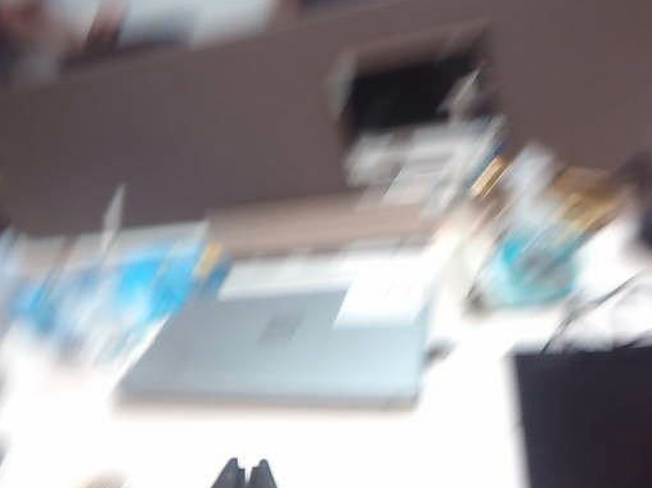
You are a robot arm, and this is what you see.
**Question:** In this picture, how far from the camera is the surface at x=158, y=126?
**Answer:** The camera is separated from the surface at x=158, y=126 by 0.913 m.

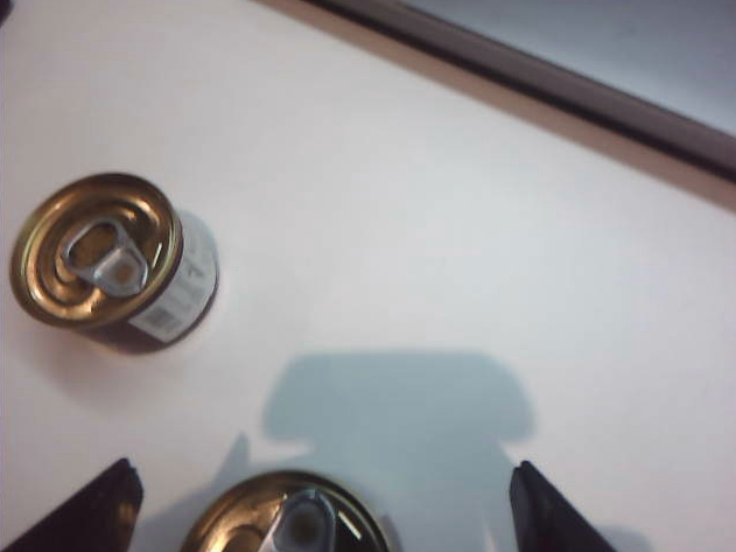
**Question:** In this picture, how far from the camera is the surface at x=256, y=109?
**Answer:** The camera is separated from the surface at x=256, y=109 by 0.233 m.

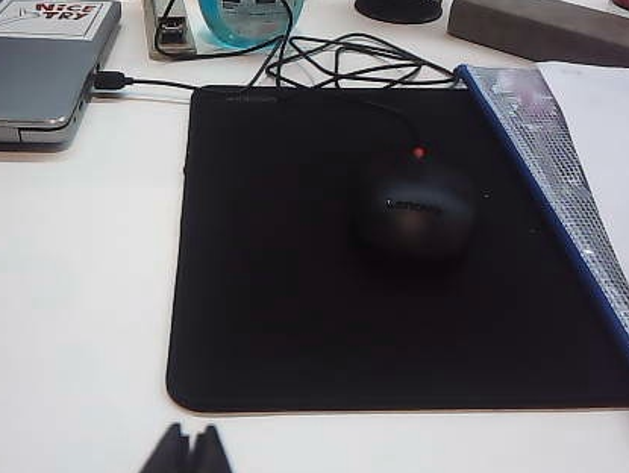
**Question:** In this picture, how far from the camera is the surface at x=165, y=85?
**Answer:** The camera is separated from the surface at x=165, y=85 by 0.491 m.

